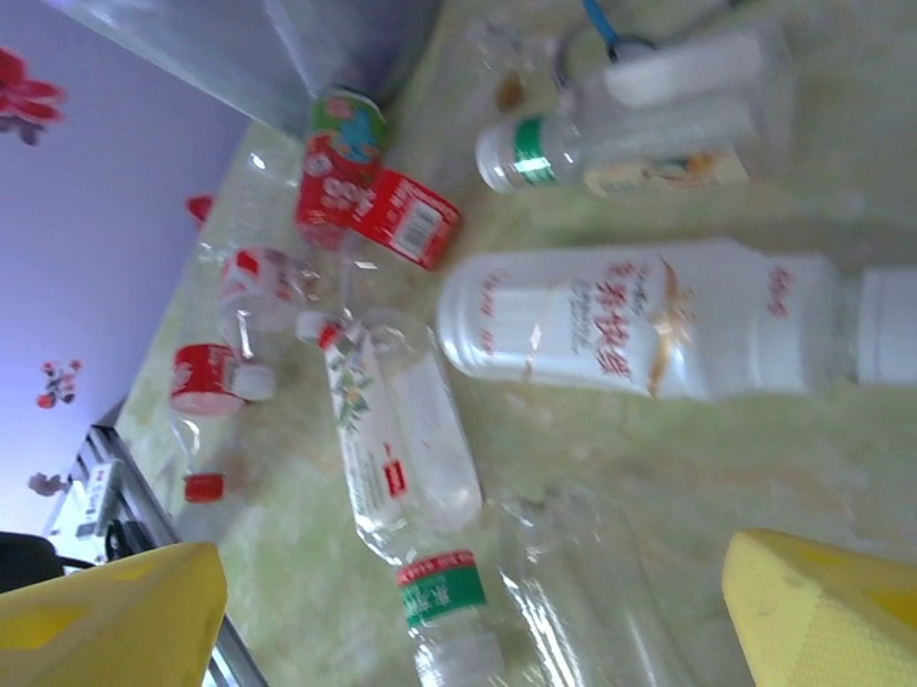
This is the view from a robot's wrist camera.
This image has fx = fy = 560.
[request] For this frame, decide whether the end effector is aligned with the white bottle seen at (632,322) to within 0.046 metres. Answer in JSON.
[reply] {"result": false}
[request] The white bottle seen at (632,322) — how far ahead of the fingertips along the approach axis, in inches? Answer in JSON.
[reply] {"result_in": 5.3}
